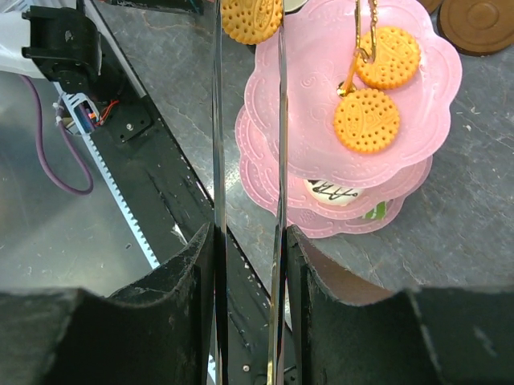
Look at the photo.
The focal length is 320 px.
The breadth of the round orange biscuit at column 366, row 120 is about 0.046m.
